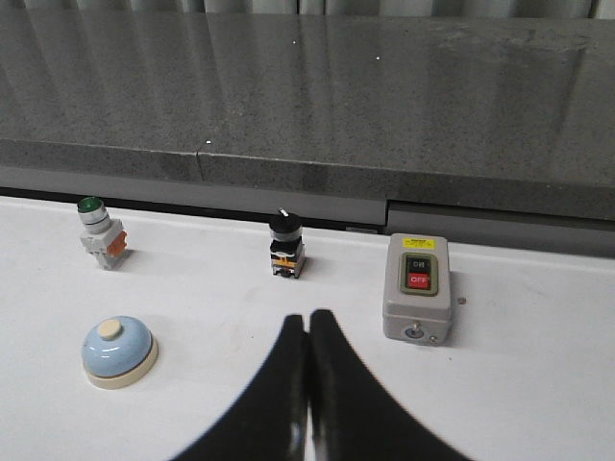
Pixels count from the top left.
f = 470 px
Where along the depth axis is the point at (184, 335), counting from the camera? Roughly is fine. 46 cm.
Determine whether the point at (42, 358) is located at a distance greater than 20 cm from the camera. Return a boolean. true
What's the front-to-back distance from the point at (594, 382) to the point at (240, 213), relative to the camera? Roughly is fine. Close to 21 cm.
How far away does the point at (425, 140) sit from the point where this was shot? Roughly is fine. Roughly 56 cm from the viewpoint.
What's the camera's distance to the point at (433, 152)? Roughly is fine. Roughly 53 cm.
